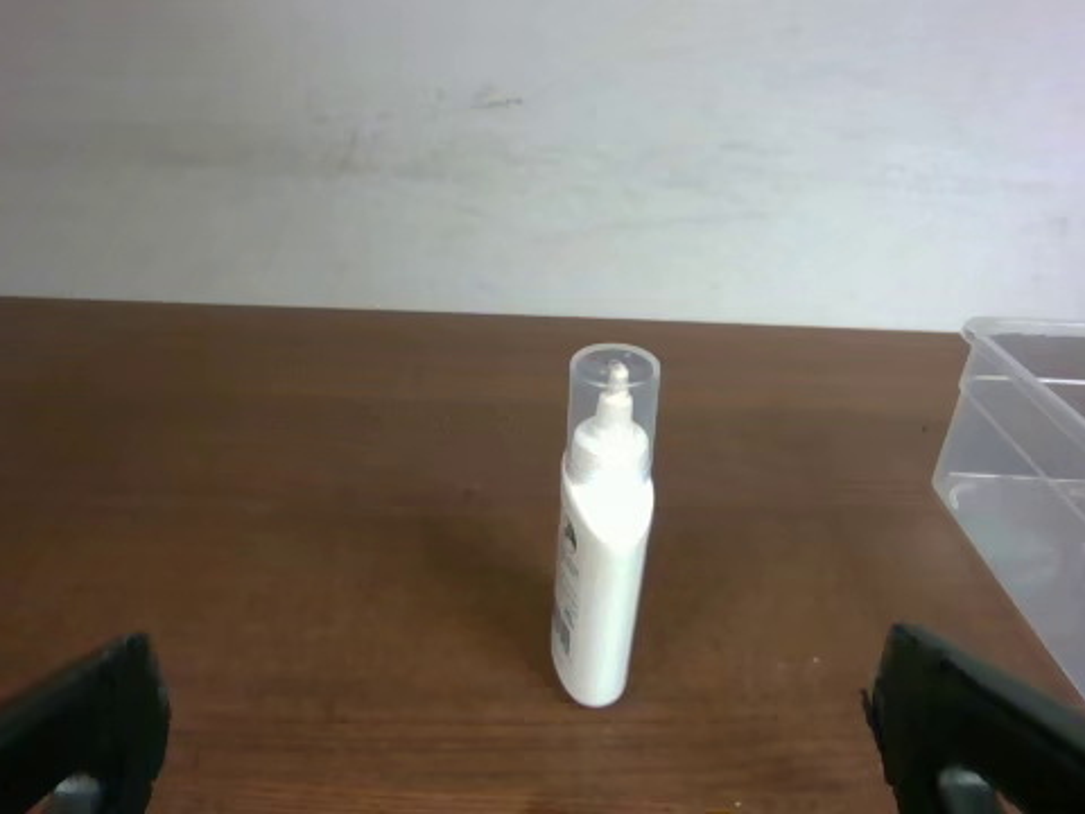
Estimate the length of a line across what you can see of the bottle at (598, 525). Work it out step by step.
Real size ≈ 3.0 cm
Edge pixels: (560, 523), (648, 528)
Size in the image = √((648 − 560)² + (528 − 523)²) = 88 px
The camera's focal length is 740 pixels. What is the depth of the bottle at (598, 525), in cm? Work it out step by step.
Distance from the camera = focal length × real size ÷ size in the image = 740 × 3.0 ÷ 88 = 25.2 cm
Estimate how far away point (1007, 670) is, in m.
0.31
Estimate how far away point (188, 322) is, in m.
0.59
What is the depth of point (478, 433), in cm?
46.1
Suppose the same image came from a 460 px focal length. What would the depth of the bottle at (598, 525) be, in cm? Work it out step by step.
Distance from the camera = focal length × real size ÷ size in the image = 460 × 3.0 ÷ 88 = 15.7 cm
